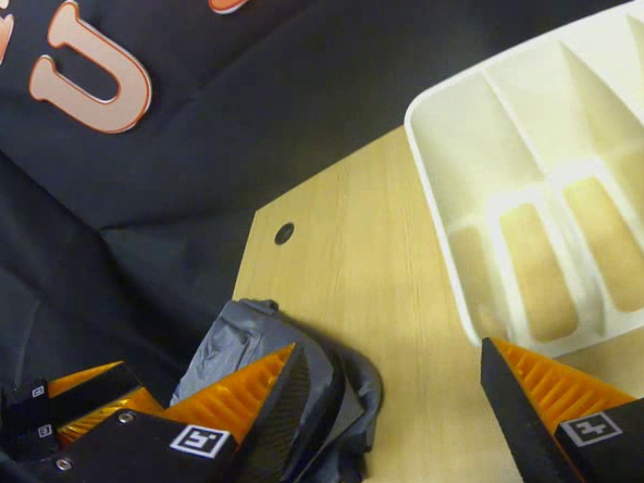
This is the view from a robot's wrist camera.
What distance separates the surface at 624,236 from the camera? Tell me briefly.
24.1 cm from the camera.
What's the camera depth reading for the surface at 440,421? Tell me briefly.
Depth: 29.6 cm.
what depth is the surface at 98,184 at
Tell me briefly.
It's about 73.5 cm away.
Determine whether the surface at 580,88 or the surface at 325,327 is closer to the camera. Tell me briefly.
The closer one is the surface at 580,88.
What's the range from the camera to the surface at 88,189? Tell me briefly.
74.7 cm.
